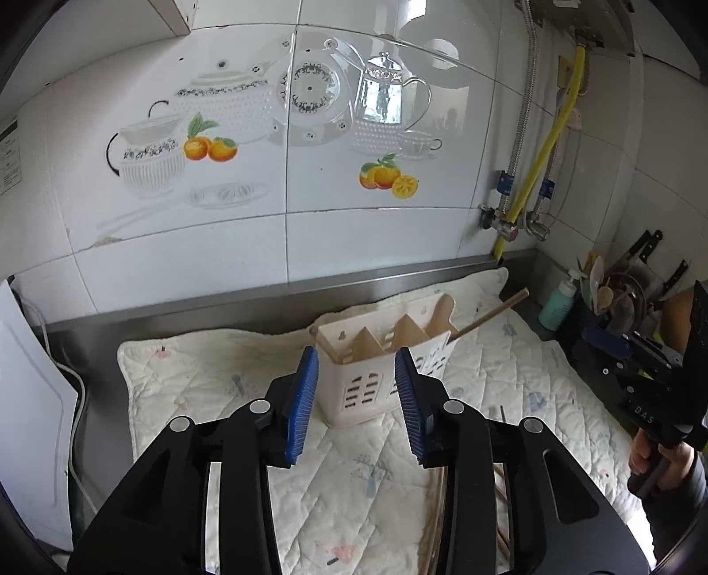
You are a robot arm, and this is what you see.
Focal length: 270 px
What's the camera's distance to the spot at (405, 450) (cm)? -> 31 cm
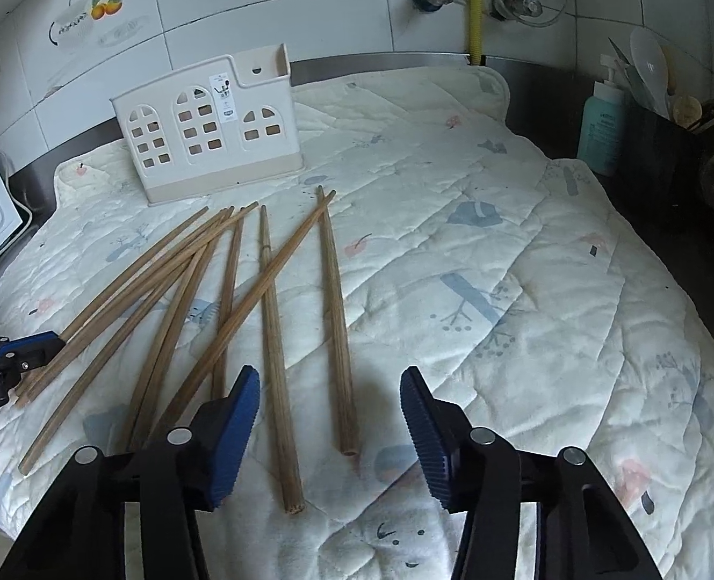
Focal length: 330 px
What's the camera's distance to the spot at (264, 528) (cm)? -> 10 cm
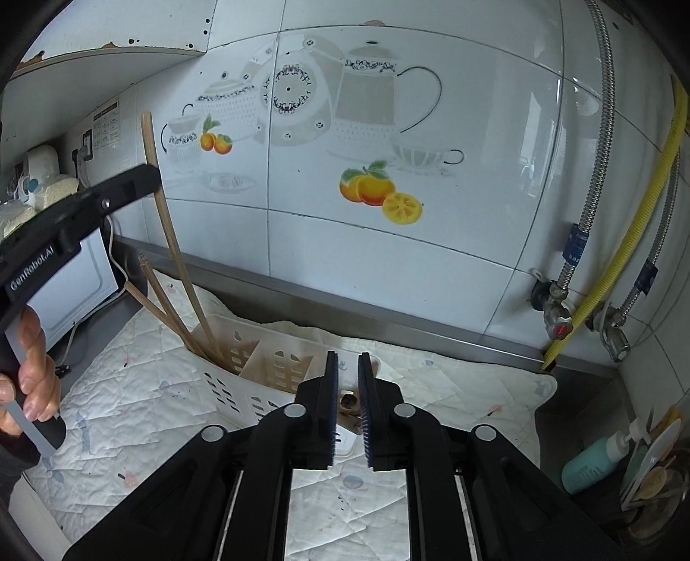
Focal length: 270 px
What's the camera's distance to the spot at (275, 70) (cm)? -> 23 cm
